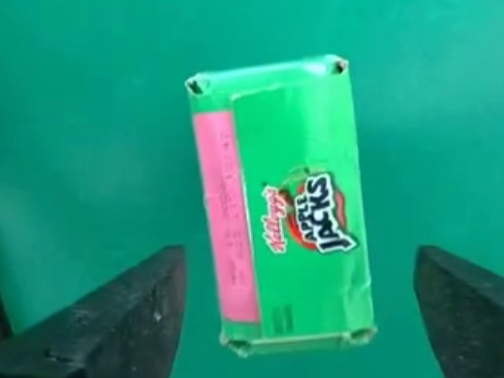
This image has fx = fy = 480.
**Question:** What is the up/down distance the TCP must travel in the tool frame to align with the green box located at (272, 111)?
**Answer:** Up 30 mm.

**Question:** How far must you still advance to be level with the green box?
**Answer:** 24 mm.

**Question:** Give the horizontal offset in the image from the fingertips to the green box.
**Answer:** Left 7 mm.

